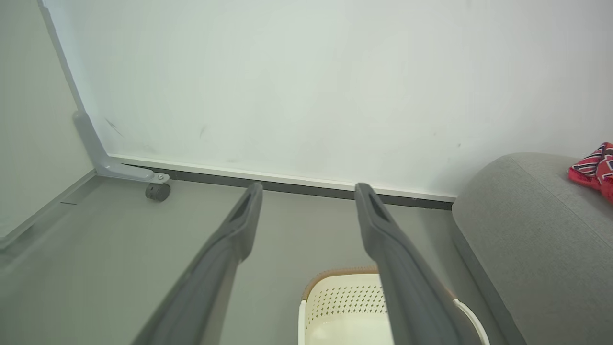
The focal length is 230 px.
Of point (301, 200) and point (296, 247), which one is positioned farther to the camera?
point (301, 200)

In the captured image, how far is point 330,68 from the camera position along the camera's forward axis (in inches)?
22.31

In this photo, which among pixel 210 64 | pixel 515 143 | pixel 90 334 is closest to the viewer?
pixel 90 334

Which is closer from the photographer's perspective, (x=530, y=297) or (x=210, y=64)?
(x=530, y=297)

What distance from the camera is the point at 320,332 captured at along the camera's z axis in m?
0.49

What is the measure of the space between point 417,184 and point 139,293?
83.0cm

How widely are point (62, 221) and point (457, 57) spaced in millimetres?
1101

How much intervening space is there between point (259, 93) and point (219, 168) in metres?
0.28

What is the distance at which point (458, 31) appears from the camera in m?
0.52

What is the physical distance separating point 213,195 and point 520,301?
2.654 ft

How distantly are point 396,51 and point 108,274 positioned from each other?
84.8 cm

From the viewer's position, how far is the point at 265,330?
18.75 inches

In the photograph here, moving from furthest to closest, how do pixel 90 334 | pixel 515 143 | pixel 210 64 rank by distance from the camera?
pixel 515 143 > pixel 210 64 > pixel 90 334

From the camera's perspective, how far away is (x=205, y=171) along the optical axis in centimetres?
73.3

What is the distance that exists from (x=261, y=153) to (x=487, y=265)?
658mm

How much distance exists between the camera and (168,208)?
0.67 meters

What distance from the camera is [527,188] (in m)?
0.48

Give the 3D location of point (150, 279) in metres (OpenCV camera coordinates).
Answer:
(-0.362, 0.224, 0.513)

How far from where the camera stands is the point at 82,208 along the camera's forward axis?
62.4 centimetres

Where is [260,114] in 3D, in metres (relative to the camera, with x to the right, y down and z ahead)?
(-0.131, -0.184, 0.636)

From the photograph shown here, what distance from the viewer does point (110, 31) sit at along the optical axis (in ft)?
1.68

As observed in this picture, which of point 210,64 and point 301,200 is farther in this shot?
point 301,200

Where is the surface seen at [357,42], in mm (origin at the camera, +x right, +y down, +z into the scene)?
(113, -324, 533)
